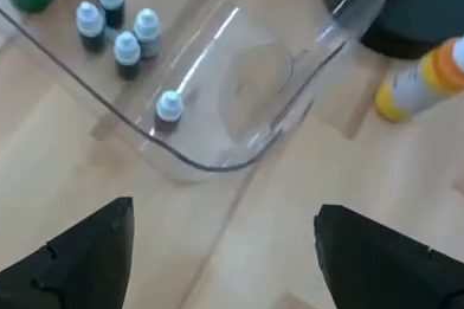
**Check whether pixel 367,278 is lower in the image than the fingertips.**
Yes.

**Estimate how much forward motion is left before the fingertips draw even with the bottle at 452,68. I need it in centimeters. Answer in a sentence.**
In the gripper's forward direction, the gap from the tips to the bottle at 452,68 measures 15.1 centimeters.

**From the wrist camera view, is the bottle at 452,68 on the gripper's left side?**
No.

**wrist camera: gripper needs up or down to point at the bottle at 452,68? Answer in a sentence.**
In this camera frame, the fingers aim at the bottle at 452,68 once they move up.

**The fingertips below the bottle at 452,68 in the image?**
Yes.

